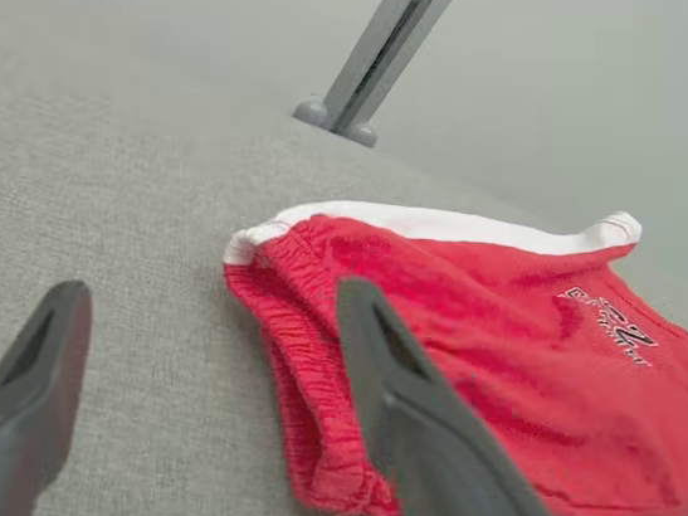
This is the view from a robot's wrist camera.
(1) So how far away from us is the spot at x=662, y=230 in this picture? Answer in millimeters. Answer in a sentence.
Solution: Measured from the camera, the spot at x=662, y=230 is 982 mm away.
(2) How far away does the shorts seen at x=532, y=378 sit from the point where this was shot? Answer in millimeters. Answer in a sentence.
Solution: The distance between the camera and the shorts seen at x=532, y=378 comes out to 229 mm.
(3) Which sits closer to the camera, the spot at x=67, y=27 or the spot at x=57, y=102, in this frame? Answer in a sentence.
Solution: Of the two, the spot at x=67, y=27 and the spot at x=57, y=102, the one nearest the camera is the spot at x=57, y=102.
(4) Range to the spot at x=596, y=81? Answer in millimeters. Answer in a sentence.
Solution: Measured from the camera, the spot at x=596, y=81 is 801 mm away.
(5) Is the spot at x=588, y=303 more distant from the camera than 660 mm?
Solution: nope
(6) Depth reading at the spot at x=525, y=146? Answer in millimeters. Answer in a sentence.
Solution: Seen from the camera, the spot at x=525, y=146 lies at a depth of 854 mm.
